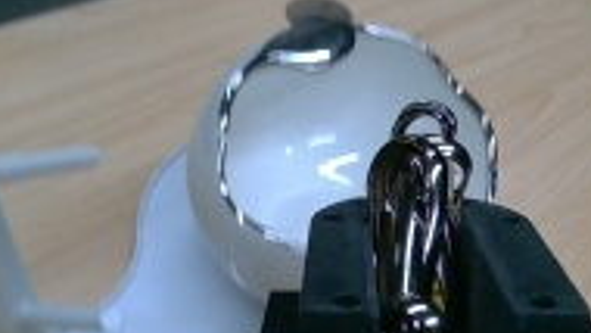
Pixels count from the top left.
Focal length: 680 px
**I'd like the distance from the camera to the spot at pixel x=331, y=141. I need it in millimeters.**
357 millimeters

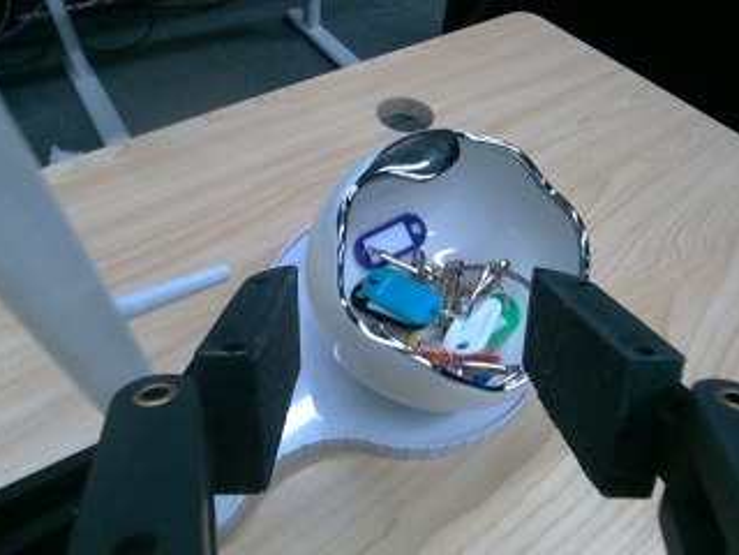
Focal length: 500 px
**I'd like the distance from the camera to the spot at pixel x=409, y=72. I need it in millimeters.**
470 millimeters

